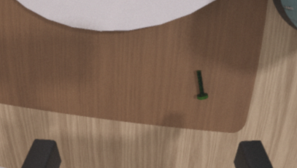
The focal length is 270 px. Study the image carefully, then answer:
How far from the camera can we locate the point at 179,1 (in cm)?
13.6

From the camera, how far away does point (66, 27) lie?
0.543ft

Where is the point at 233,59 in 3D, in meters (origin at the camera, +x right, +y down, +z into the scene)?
(0.053, -0.015, 0.160)

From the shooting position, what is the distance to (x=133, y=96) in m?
0.176

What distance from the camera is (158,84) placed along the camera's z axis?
0.171 meters

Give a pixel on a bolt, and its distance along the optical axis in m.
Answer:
(202, 93), 0.165 m

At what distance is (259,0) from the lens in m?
0.146

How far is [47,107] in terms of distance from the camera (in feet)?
0.614

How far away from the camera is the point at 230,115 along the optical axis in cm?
17.3

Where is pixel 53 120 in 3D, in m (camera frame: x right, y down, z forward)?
(-0.071, 0.027, 0.190)

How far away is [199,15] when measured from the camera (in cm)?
15.4
